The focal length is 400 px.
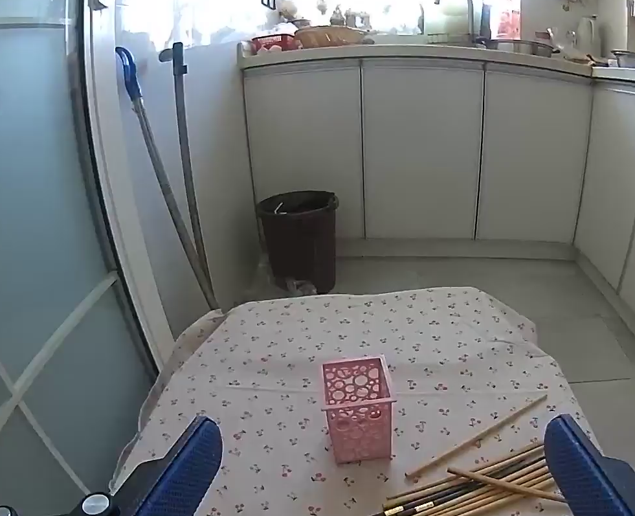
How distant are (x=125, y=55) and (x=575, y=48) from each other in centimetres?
164.9

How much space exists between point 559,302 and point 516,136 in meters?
0.584

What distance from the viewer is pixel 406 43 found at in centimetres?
156.4

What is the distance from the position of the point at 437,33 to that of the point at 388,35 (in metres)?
0.223

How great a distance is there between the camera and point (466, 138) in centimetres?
123.6

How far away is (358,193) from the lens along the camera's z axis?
1389mm

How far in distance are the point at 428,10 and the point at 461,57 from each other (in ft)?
1.807

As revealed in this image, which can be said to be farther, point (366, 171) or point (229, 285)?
point (366, 171)

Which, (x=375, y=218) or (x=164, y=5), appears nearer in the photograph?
(x=164, y=5)

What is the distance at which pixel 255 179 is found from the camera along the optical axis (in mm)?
1431

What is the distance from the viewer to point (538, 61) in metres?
1.063

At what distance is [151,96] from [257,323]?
1.777 ft

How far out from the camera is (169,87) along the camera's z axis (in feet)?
2.771

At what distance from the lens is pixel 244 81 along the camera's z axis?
1.284 m

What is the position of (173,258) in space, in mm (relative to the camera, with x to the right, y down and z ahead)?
(-328, -6, 870)

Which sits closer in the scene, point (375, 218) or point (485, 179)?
point (485, 179)

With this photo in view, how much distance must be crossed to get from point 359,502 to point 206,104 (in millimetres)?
1040

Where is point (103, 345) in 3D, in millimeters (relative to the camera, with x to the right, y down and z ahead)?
(-305, 110, 495)

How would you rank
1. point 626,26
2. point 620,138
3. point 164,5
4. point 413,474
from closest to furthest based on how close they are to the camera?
point 413,474 < point 164,5 < point 620,138 < point 626,26

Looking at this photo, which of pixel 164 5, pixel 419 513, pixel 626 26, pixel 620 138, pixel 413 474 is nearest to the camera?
pixel 419 513

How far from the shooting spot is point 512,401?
1.536ft

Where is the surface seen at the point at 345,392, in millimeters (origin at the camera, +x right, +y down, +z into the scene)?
(31, 154, 442)

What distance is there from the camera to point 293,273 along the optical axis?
1.243 m
